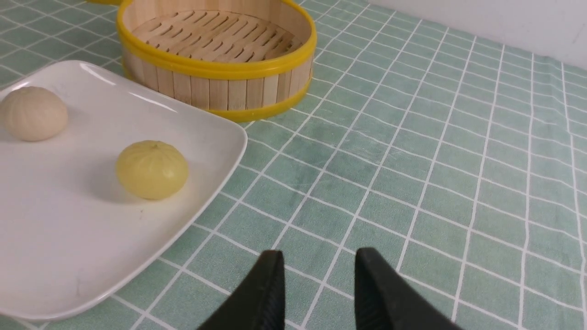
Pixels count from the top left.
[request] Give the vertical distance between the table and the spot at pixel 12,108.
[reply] It's 4.0 cm up.
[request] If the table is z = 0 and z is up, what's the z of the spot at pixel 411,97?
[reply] Its height is 0.0 cm.
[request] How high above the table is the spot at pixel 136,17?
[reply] Its height is 4.7 cm.
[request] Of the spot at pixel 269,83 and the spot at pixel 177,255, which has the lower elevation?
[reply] The spot at pixel 177,255 is lower.
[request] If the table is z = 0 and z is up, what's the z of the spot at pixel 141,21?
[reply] It's 3.8 cm up.
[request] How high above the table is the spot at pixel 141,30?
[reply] Its height is 3.1 cm.
